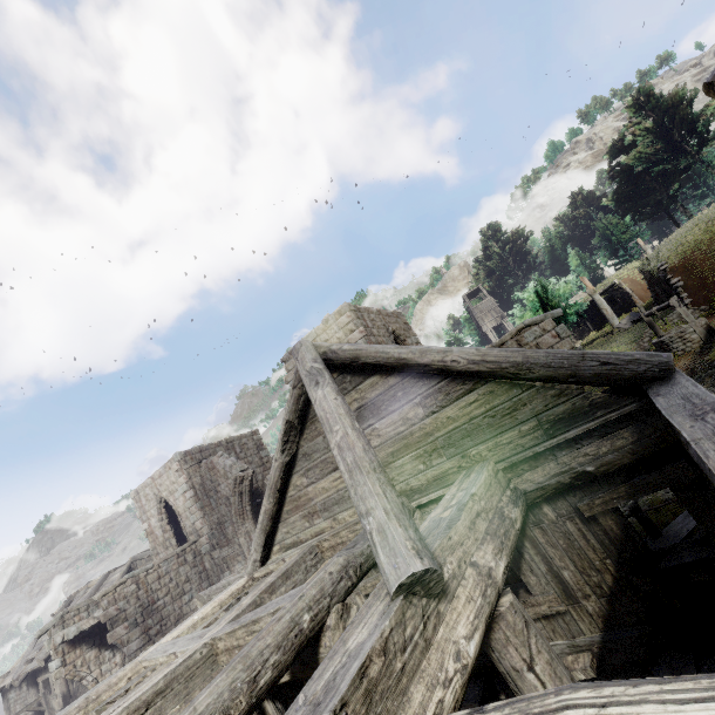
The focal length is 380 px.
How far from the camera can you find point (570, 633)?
5.50m

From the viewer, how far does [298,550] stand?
7495mm

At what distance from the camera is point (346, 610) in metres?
4.23

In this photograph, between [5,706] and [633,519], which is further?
[5,706]

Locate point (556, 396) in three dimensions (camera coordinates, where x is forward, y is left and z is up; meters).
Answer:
(4.92, -2.61, -0.53)

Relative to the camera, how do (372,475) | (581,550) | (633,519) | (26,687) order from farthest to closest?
(26,687), (633,519), (581,550), (372,475)

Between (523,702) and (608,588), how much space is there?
530 centimetres

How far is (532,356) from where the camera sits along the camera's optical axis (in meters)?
4.93

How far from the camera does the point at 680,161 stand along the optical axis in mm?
32827

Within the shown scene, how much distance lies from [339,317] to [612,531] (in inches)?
474

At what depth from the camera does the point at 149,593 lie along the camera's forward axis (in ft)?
56.5

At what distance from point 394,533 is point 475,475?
2.38m

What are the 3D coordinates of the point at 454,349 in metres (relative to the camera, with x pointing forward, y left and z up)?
(5.52, -1.42, 0.10)

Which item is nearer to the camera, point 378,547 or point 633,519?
point 378,547

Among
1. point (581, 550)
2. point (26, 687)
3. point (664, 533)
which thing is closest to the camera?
point (581, 550)

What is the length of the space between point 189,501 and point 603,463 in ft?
67.8

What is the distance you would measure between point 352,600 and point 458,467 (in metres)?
3.72

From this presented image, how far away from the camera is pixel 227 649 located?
16.1 feet

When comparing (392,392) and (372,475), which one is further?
(392,392)

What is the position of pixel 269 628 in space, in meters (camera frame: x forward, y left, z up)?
(3.68, 0.88, -2.69)

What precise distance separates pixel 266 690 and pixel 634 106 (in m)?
48.0

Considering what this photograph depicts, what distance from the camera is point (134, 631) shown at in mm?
15989

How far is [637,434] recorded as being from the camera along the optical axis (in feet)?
15.0
